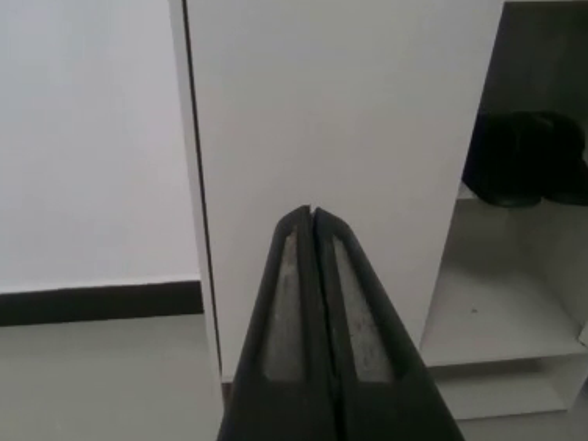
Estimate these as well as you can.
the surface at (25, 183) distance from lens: 749mm
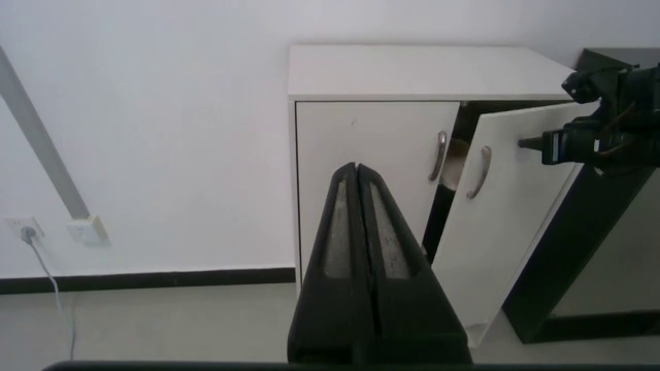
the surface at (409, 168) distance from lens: 577mm
